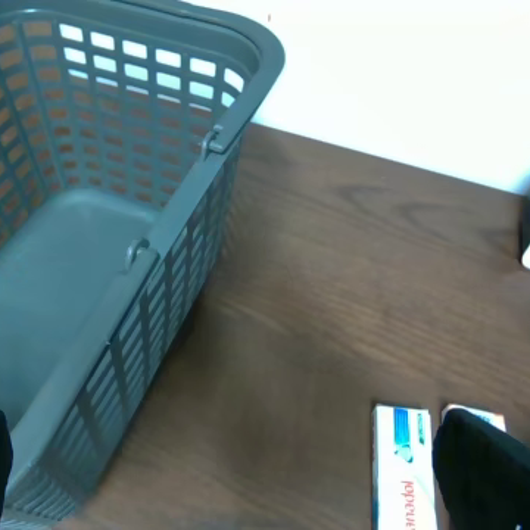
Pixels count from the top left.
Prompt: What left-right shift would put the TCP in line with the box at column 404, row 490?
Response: right 0.162 meters

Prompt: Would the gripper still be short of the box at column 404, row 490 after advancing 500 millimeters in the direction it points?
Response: no

